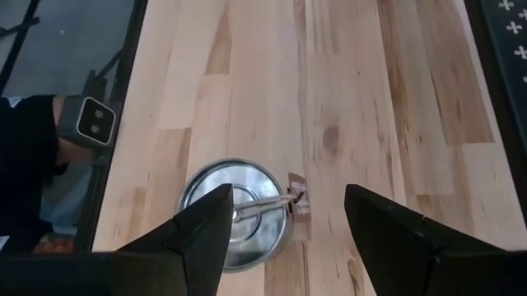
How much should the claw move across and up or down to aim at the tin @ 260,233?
1.6 centimetres left and 5.6 centimetres down to line up with the tin @ 260,233.
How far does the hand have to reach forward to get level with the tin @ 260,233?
4.5 centimetres in the pointing direction.
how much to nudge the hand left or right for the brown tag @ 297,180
Probably 1.9 centimetres right.
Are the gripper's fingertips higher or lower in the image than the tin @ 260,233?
In the image, the gripper's fingertips appear higher than the tin @ 260,233.
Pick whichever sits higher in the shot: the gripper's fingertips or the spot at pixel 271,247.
The gripper's fingertips are higher in the shot.
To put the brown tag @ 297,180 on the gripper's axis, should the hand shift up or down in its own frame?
In gripper coordinates, the vertical direction toward the brown tag @ 297,180 is down.
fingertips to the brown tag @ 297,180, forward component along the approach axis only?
Estimated 14.5 centimetres.
